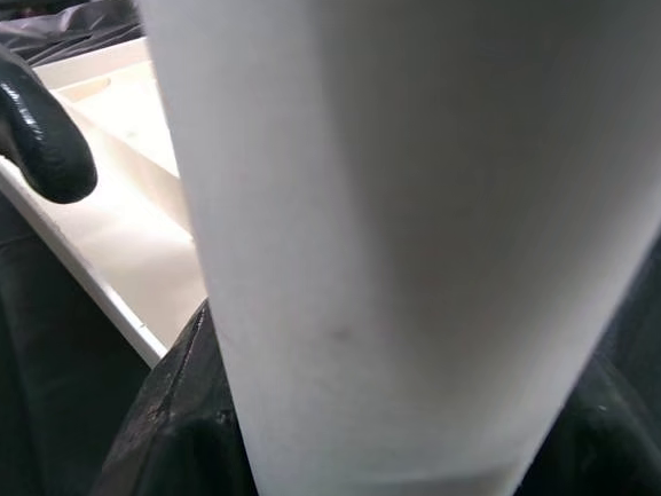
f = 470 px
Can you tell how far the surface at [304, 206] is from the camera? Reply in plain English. From the look of it, the surface at [304, 206] is 1.9 inches from the camera.
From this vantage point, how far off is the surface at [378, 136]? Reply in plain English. The depth at the surface at [378, 136] is 1.7 inches.
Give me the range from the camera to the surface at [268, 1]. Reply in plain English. The distance between the lens and the surface at [268, 1] is 1.6 inches.
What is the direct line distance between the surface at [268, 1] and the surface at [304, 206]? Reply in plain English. The 3D distance between the surface at [268, 1] and the surface at [304, 206] comes to 0.8 inches.
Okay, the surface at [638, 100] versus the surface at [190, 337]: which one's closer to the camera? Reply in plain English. From the camera's viewpoint, the closer of the surface at [638, 100] and the surface at [190, 337] is the surface at [638, 100].
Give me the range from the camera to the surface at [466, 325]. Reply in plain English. The distance from the camera to the surface at [466, 325] is 2.1 inches.
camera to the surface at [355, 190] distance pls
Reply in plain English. The surface at [355, 190] is at a depth of 1.8 inches.
